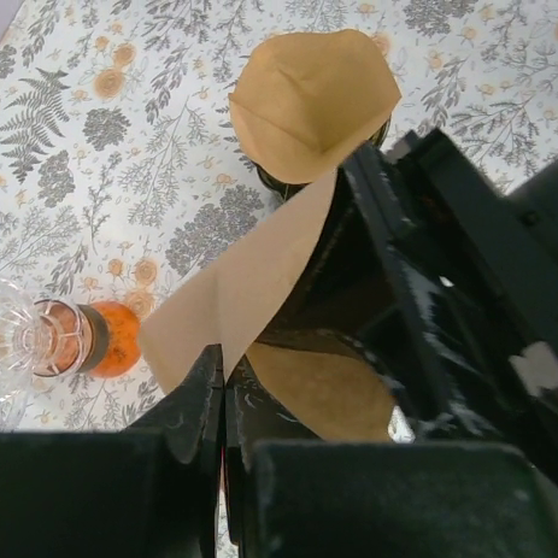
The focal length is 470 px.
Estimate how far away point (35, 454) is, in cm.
3.3
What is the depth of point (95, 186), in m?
0.584
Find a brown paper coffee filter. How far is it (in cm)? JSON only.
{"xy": [315, 93], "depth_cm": 35.1}
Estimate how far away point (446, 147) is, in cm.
12.7
